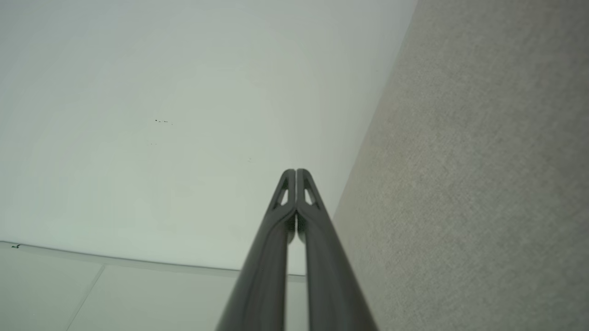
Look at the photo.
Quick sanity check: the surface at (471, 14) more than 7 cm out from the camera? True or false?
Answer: true
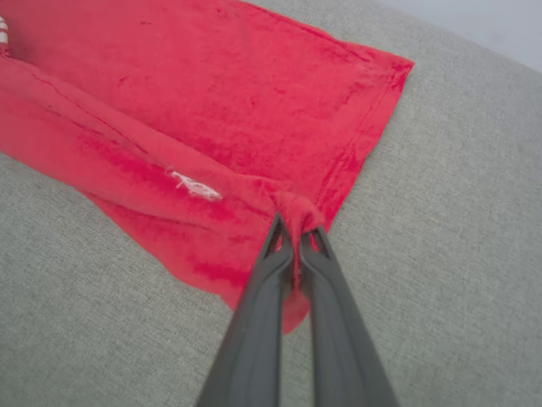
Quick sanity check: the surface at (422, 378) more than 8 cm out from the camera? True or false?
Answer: true
